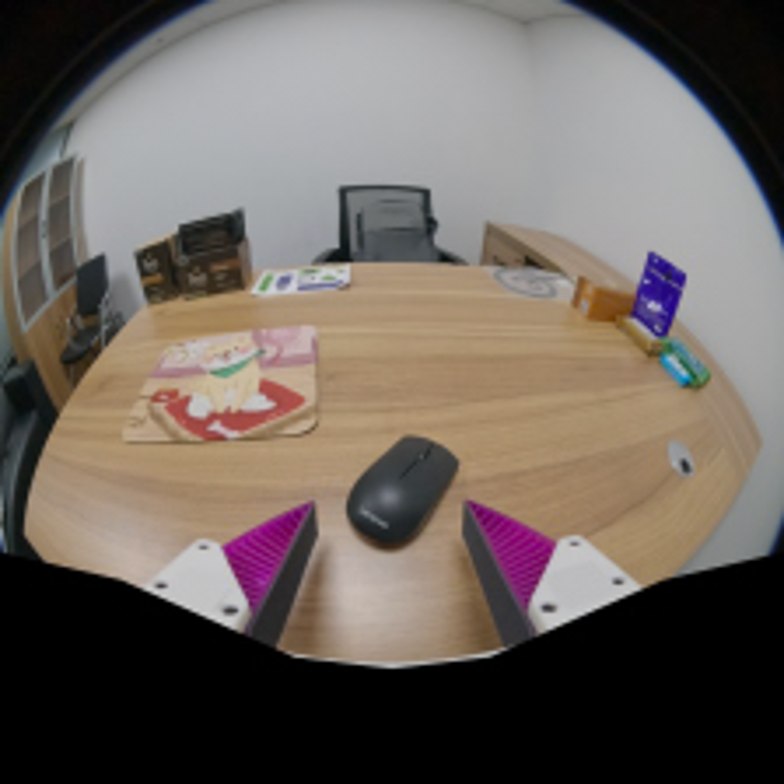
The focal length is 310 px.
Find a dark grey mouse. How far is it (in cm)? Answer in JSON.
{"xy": [397, 495], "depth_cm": 21.2}
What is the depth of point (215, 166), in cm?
116.5
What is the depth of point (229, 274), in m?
0.521
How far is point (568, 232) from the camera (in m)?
1.285
